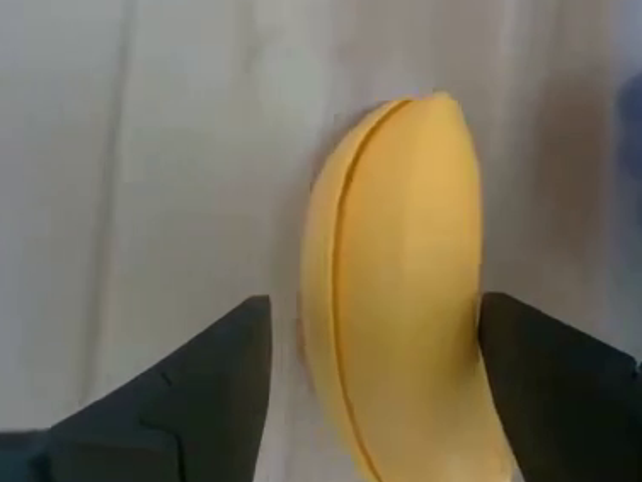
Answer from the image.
**Question:** Roughly how far is the spot at pixel [453, 68] from the spot at pixel [538, 360] in the actual scene?
[A] 3.0 inches
[B] 4.7 inches
**Answer:** [A] 3.0 inches

**Question:** Roughly how far is the spot at pixel [535, 365] from the spot at pixel [366, 40] in the actual scene?
[A] 6.4 inches
[B] 0.8 inches
[C] 3.2 inches
[D] 1.6 inches
**Answer:** [C] 3.2 inches

**Question:** Roughly how far is the spot at pixel [298, 363] from the spot at pixel [227, 4] in the actual scene?
[A] 3.3 inches
[B] 7.1 inches
**Answer:** [A] 3.3 inches

**Question:** I'd like the distance from the camera to the spot at pixel [538, 360].
[A] 9.9 inches
[B] 17.2 inches
[C] 3.2 inches
[D] 5.7 inches
**Answer:** [C] 3.2 inches

**Question:** From the camera's viewpoint, is the spot at pixel [453, 68] closer in than the spot at pixel [535, 365]?
[A] Yes
[B] No
**Answer:** [B] No

